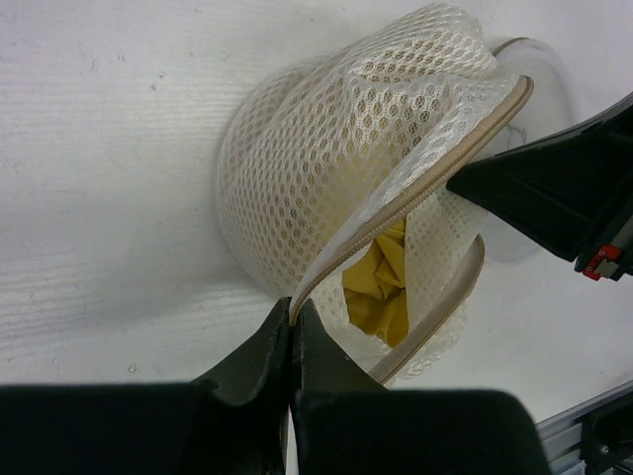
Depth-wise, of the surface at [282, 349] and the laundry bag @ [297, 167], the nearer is the surface at [282, 349].
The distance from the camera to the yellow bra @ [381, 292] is 0.239 m.
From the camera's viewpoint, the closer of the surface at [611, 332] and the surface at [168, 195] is the surface at [168, 195].
